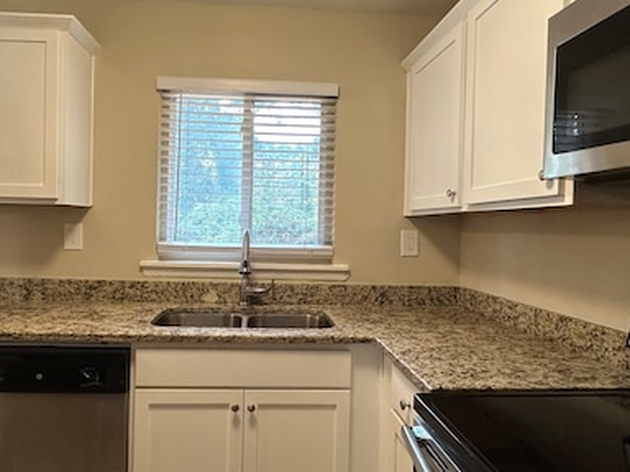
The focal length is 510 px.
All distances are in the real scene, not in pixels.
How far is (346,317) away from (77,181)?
133 centimetres

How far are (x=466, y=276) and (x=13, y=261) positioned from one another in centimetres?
214

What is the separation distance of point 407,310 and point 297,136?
0.98 m

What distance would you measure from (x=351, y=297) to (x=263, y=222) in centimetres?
56

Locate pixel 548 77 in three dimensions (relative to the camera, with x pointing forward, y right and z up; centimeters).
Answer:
(119, 52, 36)

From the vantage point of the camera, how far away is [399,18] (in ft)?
8.20

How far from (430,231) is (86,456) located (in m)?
1.78

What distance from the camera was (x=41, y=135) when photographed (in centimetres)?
200

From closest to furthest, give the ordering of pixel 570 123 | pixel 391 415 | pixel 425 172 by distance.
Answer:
pixel 570 123 < pixel 391 415 < pixel 425 172

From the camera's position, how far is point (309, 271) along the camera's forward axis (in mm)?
2465

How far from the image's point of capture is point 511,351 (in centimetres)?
165

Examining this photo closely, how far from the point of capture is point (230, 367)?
1790mm

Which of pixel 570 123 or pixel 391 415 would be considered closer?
pixel 570 123

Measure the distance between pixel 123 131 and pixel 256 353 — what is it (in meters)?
1.27

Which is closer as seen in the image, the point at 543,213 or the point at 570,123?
the point at 570,123

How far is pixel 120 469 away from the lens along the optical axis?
5.66 feet

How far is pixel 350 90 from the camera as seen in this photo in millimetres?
2484

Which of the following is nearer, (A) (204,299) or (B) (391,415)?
(B) (391,415)

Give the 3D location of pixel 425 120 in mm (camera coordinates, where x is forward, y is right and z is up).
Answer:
(2208, 463, 493)

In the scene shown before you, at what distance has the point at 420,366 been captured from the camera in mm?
1439

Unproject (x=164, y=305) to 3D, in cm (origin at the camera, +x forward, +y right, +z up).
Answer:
(230, -70, -32)

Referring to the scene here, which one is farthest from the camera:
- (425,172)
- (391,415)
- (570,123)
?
(425,172)

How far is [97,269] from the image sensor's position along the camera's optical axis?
234 cm
